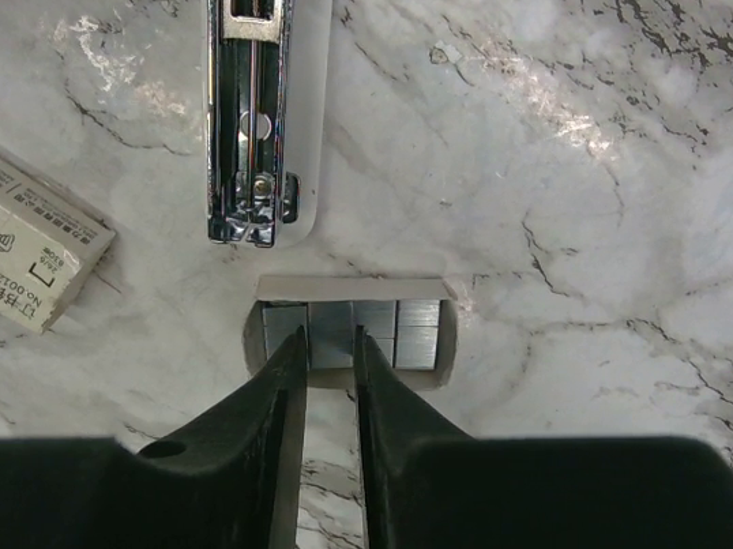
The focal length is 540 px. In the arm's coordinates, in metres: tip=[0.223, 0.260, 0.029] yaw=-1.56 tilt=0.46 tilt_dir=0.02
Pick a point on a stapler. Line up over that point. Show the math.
Stapler: at (250, 96)
Spot straight below the gripper: (331, 333)
Gap right in the picture ≈ -0.015 m
Gap up in the picture ≈ 0.068 m
Picture right, in the arm's axes = (cos(yaw), sin(yaw)) = (cos(-1.56), sin(-1.56)) = (0.011, -1.000)
Picture up, in the arm's axes = (-sin(yaw), cos(yaw)) = (1.000, 0.011)
Move = gap right * picture right + gap up * picture up = -0.015 * (0.011, -1.000) + 0.068 * (1.000, 0.011) = (0.068, 0.016) m
Goal = tip + move = (0.223, 0.260) + (0.068, 0.016) = (0.291, 0.276) m
Length of the move = sqrt(0.068^2 + 0.016^2) = 0.070 m
Lined up before moving (within 0.02 m)? 0.070 >= 0.02, so no
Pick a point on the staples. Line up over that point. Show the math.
Staples: at (417, 331)
Spot straight below the gripper: (331, 333)
Gap right in the picture ≈ 0.025 m
Gap up in the picture ≈ -0.002 m
Picture right, in the arm's axes = (cos(yaw), sin(yaw)) = (cos(-1.56), sin(-1.56)) = (0.011, -1.000)
Picture up, in the arm's axes = (-sin(yaw), cos(yaw)) = (1.000, 0.011)
Move = gap right * picture right + gap up * picture up = 0.025 * (0.011, -1.000) + (-0.002) * (1.000, 0.011) = (-0.002, -0.025) m
Goal = tip + move = (0.223, 0.260) + (-0.002, -0.025) = (0.221, 0.235) m
Length of the move = sqrt((-0.002)^2 + (-0.025)^2) = 0.025 m
Lined up before moving (within 0.02 m)? 0.025 >= 0.02, so no
